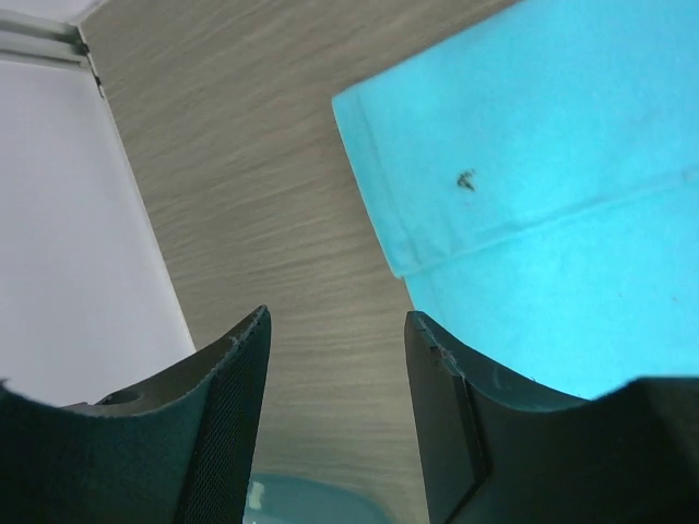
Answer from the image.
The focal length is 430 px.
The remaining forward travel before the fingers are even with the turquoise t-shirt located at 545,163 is 11.4 centimeters.
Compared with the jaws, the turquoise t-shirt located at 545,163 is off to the right.
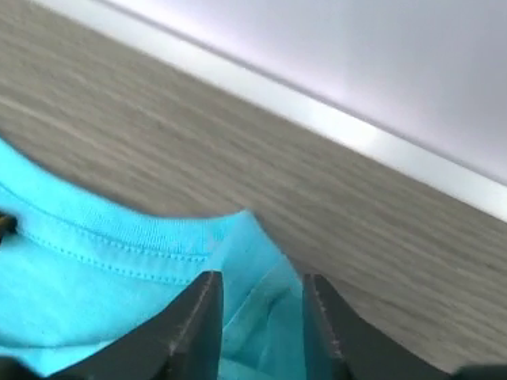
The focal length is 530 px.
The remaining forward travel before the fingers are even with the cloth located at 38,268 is 2.1 centimeters.
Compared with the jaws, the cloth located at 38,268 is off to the left.
